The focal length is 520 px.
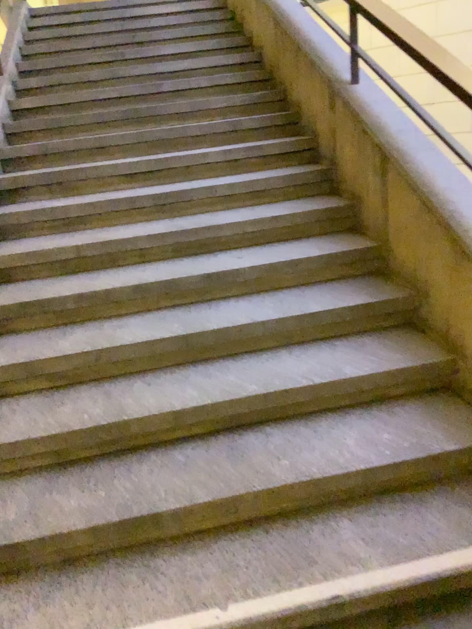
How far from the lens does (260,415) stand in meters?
2.01

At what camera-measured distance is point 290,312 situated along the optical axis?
7.34ft

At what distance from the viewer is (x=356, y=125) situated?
2.54m

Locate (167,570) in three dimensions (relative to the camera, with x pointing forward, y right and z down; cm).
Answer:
(159, -21, 80)

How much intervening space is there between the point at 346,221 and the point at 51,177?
5.78ft

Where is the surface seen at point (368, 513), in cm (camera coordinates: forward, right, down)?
(171, 44, 68)

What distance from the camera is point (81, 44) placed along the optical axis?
4.57 metres

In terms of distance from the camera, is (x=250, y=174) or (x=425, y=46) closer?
(x=425, y=46)

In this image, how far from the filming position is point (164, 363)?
2.19 metres

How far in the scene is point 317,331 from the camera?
226 cm

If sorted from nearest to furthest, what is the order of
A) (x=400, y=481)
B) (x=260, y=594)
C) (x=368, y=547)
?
(x=260, y=594)
(x=368, y=547)
(x=400, y=481)

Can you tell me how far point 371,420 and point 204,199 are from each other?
165 centimetres

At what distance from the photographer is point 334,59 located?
9.56ft

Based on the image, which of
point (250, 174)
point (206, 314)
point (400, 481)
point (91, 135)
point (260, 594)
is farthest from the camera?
point (91, 135)

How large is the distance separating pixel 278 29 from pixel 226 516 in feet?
10.5

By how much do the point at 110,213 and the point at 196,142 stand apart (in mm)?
843

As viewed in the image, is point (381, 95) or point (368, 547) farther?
point (381, 95)

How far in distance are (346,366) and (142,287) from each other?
0.99 m

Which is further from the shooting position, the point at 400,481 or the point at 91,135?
the point at 91,135

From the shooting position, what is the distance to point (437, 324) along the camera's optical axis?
6.90 ft

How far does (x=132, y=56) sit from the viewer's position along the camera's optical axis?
4332 mm

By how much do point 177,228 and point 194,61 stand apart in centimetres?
219

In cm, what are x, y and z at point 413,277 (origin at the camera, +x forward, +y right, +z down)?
(224, 77, -13)
